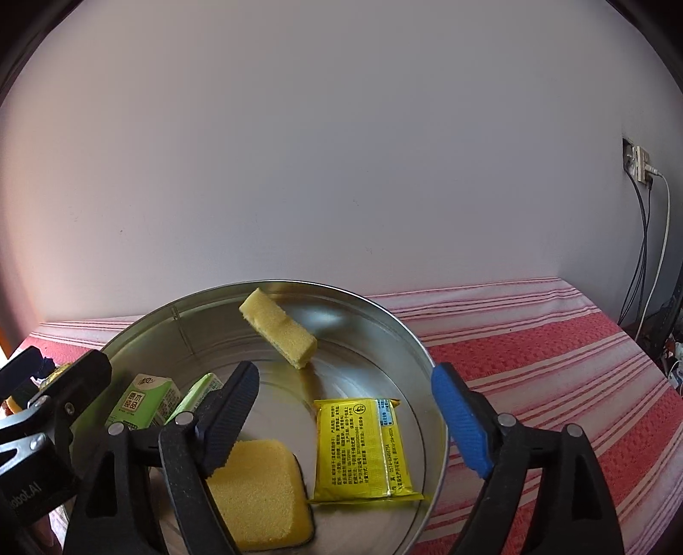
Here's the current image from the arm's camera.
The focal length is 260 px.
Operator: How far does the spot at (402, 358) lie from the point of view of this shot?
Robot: 6.9 in.
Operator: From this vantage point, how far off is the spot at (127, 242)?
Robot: 11.2 in.
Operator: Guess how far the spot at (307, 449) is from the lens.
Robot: 5.8 in.
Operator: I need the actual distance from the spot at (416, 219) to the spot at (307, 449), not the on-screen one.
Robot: 10.2 in.
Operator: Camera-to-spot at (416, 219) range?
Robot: 11.7 in.
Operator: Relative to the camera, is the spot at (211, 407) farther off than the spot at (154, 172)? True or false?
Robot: False.
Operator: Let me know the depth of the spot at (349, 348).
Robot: 8.8 in.
